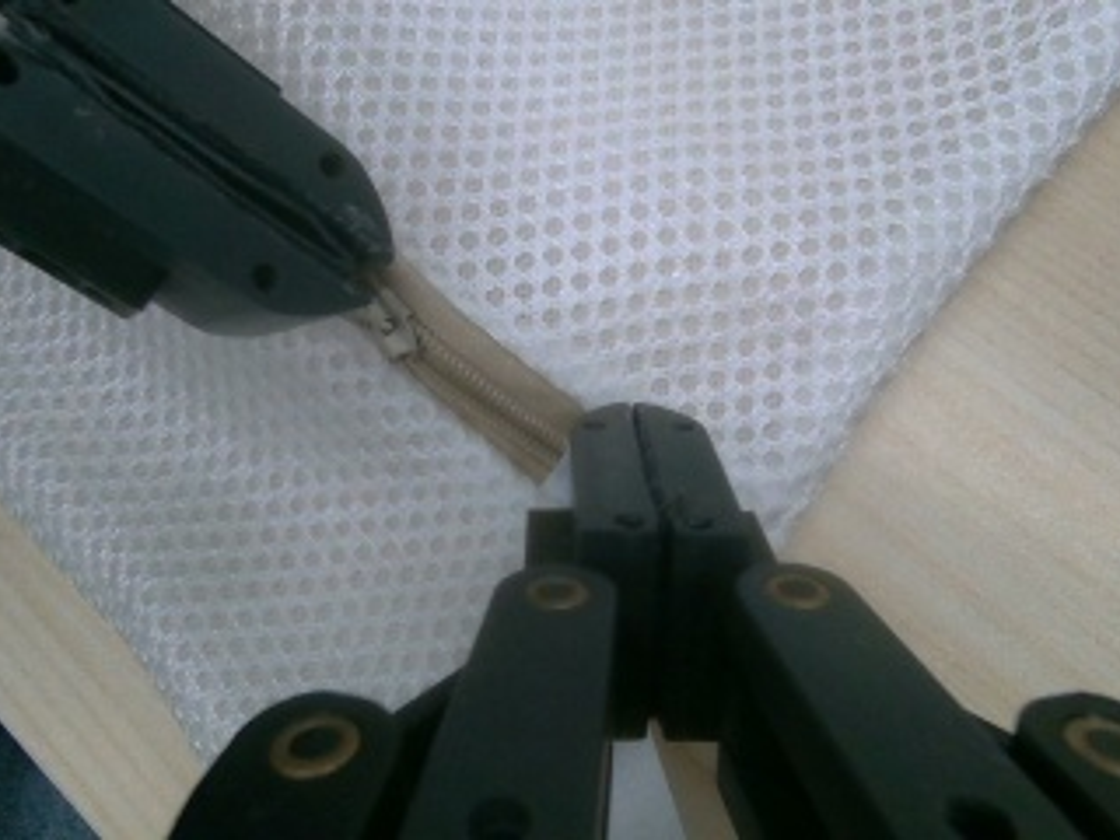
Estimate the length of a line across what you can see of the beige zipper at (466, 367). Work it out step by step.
Physical size ≈ 1.3 cm
Edge pixels: (438, 400), (493, 336)
Size in the image = sqrt((493 - 438)^2 + (400 - 336)^2) = 84 px
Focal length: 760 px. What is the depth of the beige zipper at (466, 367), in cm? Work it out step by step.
Distance = focal length * physical size / size in the image = 760 * 1.3 / 84 = 11.8 cm
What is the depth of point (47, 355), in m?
0.13
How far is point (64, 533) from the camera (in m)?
0.12
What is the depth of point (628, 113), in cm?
12.3
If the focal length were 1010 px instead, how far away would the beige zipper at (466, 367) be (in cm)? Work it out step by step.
Distance = focal length * physical size / size in the image = 1010 * 1.3 / 84 = 15.6 cm
